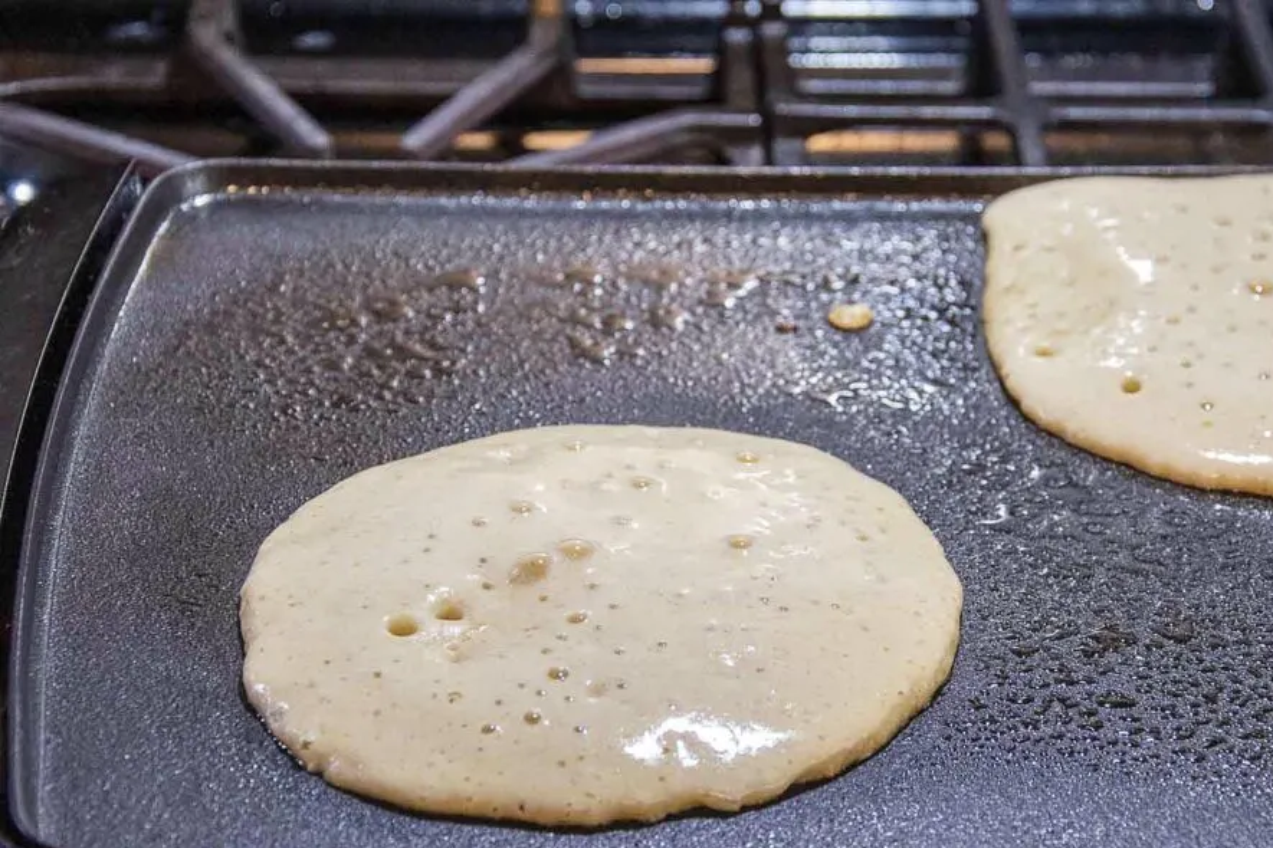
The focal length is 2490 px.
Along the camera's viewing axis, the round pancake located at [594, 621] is 49 centimeters out.
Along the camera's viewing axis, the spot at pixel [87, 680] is 48 centimeters out.
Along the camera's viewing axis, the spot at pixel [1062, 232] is 59 centimeters out.
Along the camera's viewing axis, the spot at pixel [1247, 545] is 52 centimeters out.
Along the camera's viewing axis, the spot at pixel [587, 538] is 51 centimeters out.
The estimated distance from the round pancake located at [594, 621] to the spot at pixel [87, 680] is 10 centimeters.
